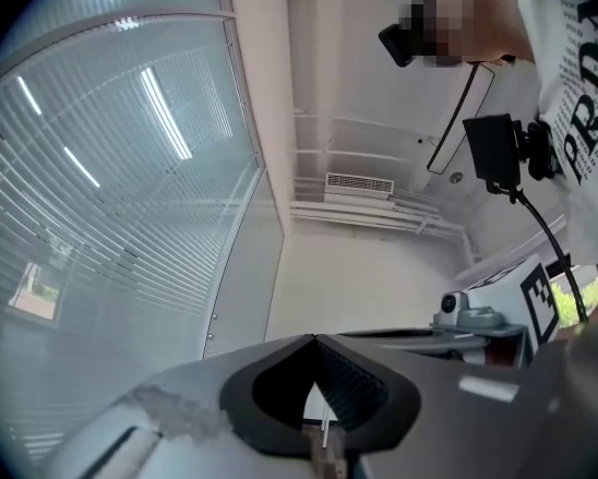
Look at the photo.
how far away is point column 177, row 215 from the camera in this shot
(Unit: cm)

52.3 cm

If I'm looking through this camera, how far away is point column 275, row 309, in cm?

190.3 cm

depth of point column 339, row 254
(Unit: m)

2.296 m

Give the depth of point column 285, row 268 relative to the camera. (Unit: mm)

2167 mm

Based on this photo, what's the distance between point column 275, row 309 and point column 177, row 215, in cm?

167.7 cm

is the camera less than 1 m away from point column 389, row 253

No

